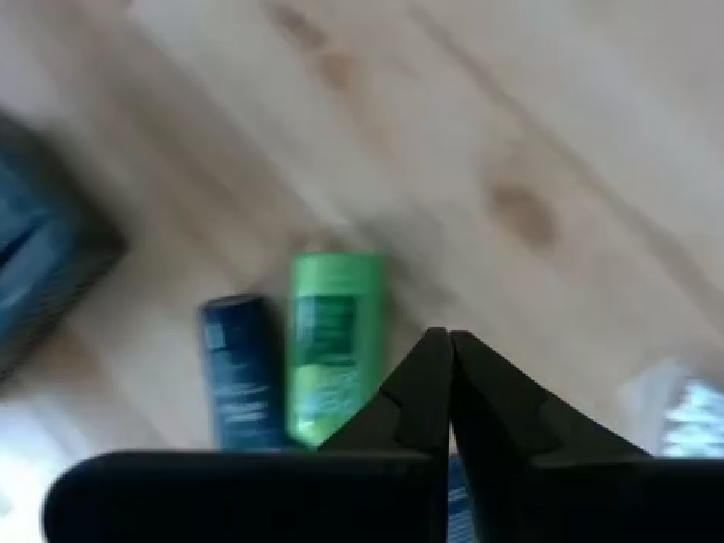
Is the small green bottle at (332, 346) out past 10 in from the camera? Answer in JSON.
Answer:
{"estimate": false}
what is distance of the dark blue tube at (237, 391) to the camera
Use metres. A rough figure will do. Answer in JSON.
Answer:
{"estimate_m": 0.21}
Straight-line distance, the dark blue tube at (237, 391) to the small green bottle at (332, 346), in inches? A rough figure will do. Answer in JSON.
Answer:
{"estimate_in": 2}
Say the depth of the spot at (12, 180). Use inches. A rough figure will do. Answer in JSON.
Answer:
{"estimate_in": 10}
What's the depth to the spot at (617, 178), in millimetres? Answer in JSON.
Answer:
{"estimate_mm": 190}
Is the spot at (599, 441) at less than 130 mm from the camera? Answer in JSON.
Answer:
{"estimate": true}
